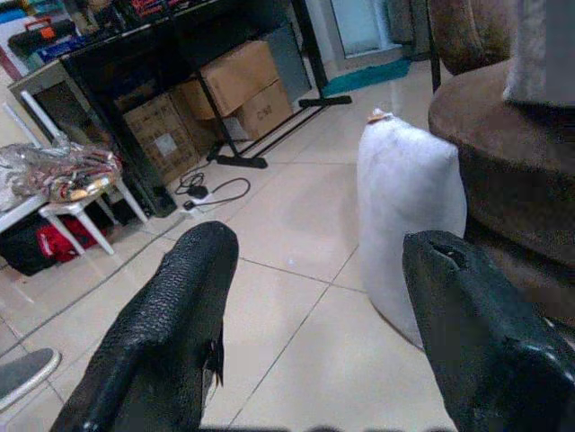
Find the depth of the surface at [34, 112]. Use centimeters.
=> 148.8 centimeters
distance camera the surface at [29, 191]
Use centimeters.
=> 148.4 centimeters
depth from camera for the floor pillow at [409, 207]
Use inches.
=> 22.2 inches
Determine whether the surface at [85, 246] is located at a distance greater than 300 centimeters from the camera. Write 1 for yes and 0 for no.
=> 0
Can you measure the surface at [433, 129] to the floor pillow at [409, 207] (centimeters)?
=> 18.0 centimeters
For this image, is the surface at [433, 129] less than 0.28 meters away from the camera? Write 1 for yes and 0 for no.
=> 0
